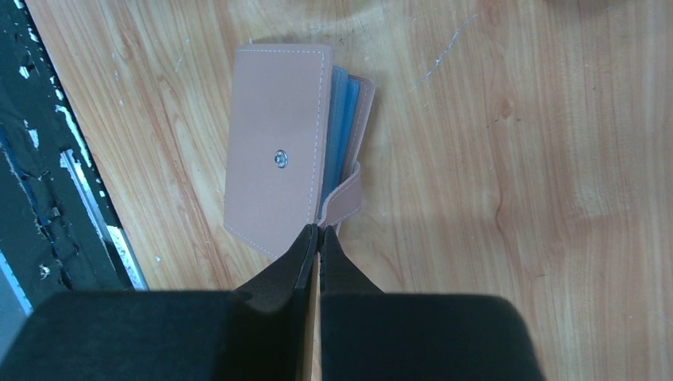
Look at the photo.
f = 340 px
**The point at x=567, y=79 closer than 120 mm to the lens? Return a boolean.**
false

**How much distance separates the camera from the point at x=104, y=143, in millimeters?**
229 mm

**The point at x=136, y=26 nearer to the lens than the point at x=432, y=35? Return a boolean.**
false

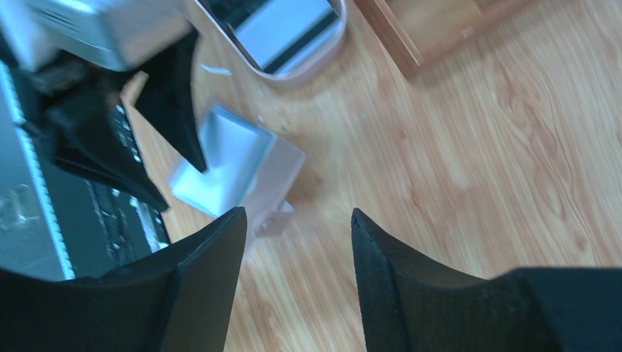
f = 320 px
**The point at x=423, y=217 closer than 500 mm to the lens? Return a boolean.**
true

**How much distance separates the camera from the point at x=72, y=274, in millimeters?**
344 mm

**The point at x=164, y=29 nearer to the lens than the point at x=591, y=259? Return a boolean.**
true

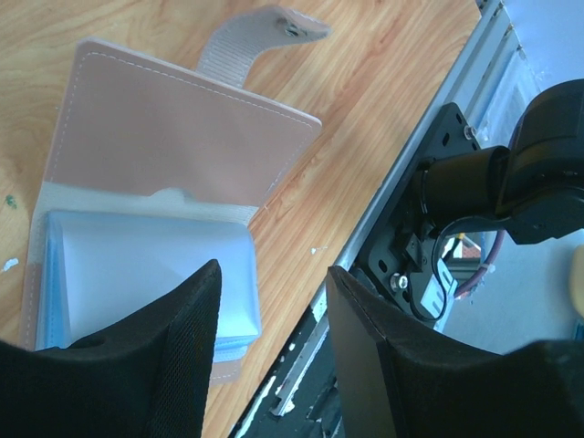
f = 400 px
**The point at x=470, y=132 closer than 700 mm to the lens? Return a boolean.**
true

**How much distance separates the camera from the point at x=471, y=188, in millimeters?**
282 mm

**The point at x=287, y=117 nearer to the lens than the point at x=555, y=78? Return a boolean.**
true

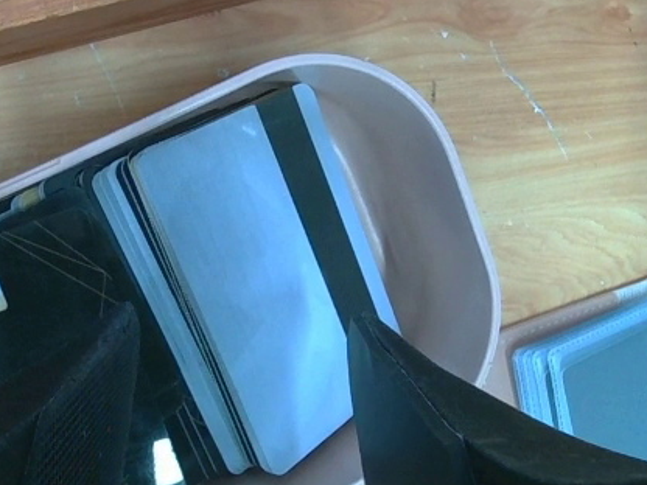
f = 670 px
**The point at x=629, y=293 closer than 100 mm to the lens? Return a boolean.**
false

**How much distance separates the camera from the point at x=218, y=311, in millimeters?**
158 mm

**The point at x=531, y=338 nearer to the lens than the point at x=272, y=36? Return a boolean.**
false

